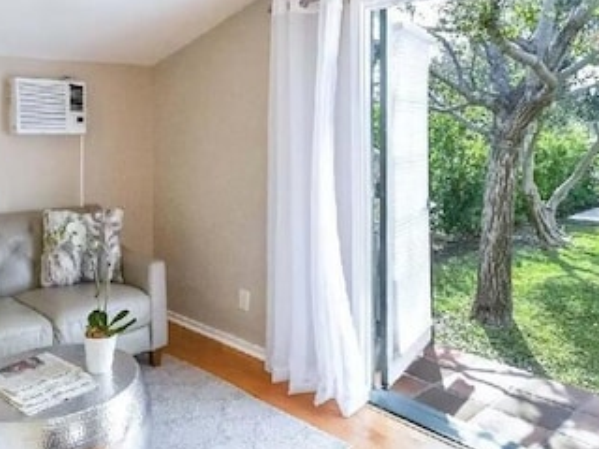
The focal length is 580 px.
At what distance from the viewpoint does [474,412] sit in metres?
2.74

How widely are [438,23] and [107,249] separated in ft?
6.84

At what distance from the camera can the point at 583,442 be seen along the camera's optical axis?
98.3 inches

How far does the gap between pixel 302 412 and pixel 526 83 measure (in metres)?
1.82

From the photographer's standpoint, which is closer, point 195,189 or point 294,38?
point 294,38

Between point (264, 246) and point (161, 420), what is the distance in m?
1.12

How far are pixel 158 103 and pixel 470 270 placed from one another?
2269 millimetres

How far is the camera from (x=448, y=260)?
10.1ft

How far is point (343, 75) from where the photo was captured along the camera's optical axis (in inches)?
110

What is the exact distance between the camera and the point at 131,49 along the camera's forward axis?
11.5 ft

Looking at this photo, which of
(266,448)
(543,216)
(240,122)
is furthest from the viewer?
(240,122)

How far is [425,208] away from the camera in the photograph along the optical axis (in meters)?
3.09

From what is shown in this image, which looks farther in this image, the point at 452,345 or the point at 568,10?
the point at 452,345

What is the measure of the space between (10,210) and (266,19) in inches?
72.4

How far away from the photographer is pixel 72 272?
307 cm

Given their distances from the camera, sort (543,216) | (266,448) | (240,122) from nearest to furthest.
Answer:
(266,448)
(543,216)
(240,122)

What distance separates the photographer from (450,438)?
8.16 feet

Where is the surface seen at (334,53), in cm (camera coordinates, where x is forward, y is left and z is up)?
(271, -15, 79)

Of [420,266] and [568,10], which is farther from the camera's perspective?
[420,266]

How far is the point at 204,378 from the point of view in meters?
2.99

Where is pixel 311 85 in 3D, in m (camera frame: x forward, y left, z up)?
(2.84, -0.05, 0.68)

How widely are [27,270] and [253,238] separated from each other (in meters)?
1.26

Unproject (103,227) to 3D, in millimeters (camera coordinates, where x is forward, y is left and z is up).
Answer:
(3156, 1106, -16)
